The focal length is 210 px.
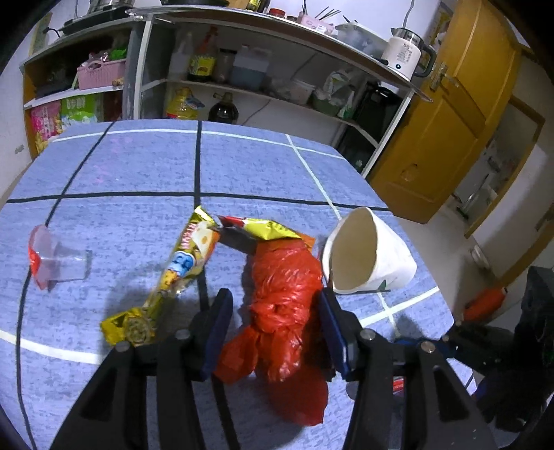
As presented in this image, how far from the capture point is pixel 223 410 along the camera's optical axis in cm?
9.4

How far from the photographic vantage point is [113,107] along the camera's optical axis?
61.1cm

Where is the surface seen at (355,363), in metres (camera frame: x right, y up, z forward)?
(0.031, -0.048, 0.066)

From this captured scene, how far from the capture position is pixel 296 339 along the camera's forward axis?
0.329 feet

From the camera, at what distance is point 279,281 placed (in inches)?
4.53

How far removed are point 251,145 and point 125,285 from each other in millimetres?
274

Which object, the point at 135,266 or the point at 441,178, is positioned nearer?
the point at 135,266

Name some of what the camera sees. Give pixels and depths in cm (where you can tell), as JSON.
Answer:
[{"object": "yellow snack wrapper", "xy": [180, 262], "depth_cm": 12.2}, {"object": "crumpled red plastic bag", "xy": [284, 294], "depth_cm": 11.0}, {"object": "white paper cup", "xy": [366, 256], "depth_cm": 15.4}, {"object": "yellow door", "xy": [443, 135], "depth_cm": 80.0}, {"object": "red lid", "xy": [52, 256]}]

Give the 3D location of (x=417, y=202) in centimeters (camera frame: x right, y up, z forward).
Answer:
(95.9, 23.5, 118.4)

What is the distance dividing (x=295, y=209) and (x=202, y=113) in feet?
3.26

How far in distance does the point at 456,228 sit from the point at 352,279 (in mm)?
2641

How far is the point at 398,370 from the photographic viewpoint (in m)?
0.06

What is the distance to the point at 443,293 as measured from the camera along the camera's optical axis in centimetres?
91.9

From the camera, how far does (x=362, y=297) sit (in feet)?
0.61

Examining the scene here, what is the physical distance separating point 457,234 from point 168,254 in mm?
2586

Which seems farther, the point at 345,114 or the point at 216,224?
the point at 345,114

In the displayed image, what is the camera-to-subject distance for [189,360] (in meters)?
0.07
